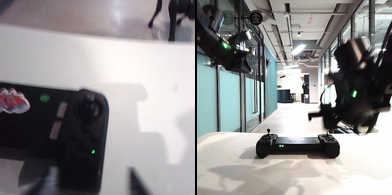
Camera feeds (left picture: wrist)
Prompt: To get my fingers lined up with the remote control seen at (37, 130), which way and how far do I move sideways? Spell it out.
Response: Sixty-three millimetres to the left

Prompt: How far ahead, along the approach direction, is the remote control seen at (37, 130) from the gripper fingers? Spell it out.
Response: Seventy-five millimetres

